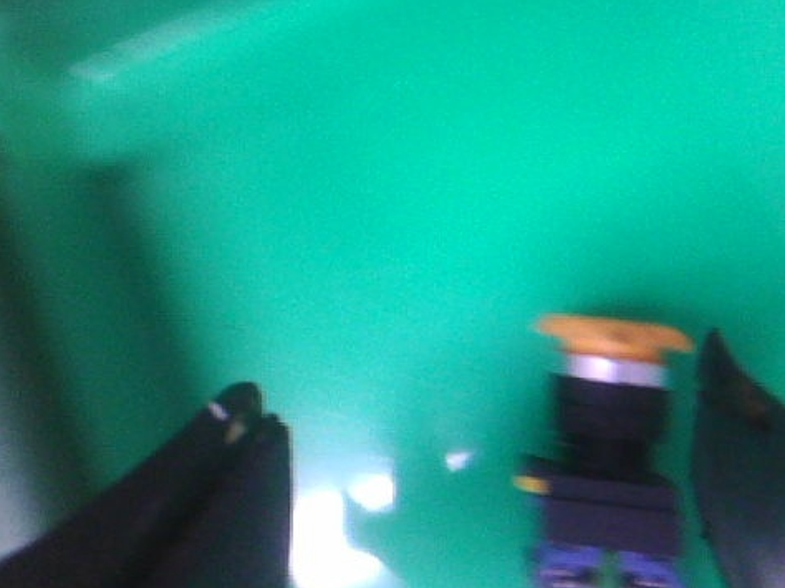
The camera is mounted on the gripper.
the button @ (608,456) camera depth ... 19 centimeters
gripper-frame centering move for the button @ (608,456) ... right 3 centimeters and down 5 centimeters
